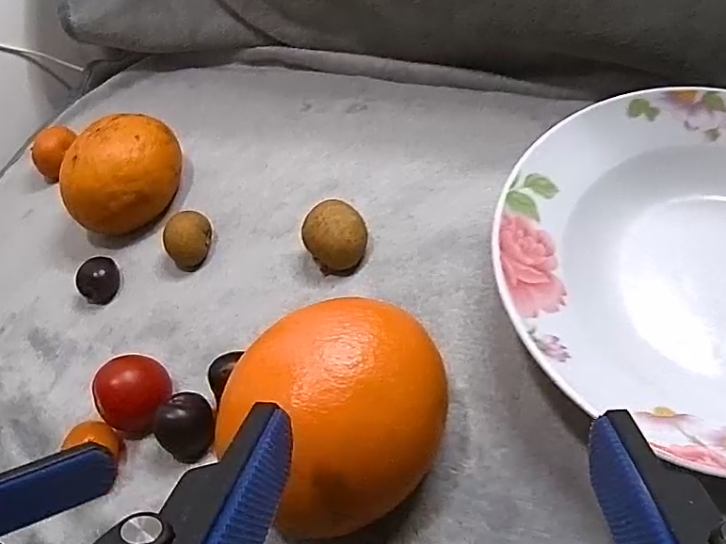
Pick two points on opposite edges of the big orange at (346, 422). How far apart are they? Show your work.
Actual span ≈ 6.1 cm
Edge pixels: (271, 327), (405, 498)
Span in pixels = √((405 - 271)² + (498 - 327)²) = 217 px
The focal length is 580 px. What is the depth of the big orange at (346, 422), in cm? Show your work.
Distance from the camera = focal length · actual span / span in pixels = 580 · 6.1 / 217 = 16.3 cm
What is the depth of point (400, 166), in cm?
27.9
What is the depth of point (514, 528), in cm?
16.4
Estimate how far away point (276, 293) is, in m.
0.24
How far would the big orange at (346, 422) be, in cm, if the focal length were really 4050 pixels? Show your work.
Distance from the camera = focal length · actual span / span in pixels = 4050 · 6.1 / 217 = 113.8 cm
